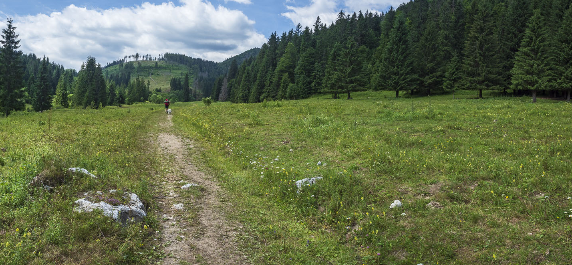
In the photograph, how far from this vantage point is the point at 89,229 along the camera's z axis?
628cm

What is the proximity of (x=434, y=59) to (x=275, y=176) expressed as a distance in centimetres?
5957

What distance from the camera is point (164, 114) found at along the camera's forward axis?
37.4m

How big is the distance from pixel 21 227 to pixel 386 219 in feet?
25.3

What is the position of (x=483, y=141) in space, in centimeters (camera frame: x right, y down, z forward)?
(778, 33, 1375)

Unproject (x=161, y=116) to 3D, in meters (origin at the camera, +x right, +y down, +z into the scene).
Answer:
(-13.94, -1.84, 35.10)

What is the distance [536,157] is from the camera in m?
10.8

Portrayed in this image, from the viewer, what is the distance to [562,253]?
612cm

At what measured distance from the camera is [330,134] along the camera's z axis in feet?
55.3

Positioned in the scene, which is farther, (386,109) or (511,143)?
(386,109)

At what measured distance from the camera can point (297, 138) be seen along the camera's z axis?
1687 cm

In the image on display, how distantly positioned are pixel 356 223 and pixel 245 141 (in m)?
9.81

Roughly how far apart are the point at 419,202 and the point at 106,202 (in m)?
7.66

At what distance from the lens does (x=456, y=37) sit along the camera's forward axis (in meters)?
72.8

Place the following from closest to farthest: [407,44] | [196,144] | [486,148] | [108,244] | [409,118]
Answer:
[108,244] < [486,148] < [196,144] < [409,118] < [407,44]

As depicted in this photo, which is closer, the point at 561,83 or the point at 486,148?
the point at 486,148

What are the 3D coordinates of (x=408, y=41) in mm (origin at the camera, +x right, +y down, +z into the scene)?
(22996, -17284, 64033)

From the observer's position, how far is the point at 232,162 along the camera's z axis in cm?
1347

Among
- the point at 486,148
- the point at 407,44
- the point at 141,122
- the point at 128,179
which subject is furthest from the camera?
the point at 407,44

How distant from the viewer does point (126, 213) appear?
728 cm

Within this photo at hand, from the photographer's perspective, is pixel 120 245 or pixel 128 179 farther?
pixel 128 179

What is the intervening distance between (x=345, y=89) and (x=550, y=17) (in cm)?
3407

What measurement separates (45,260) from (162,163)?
811cm
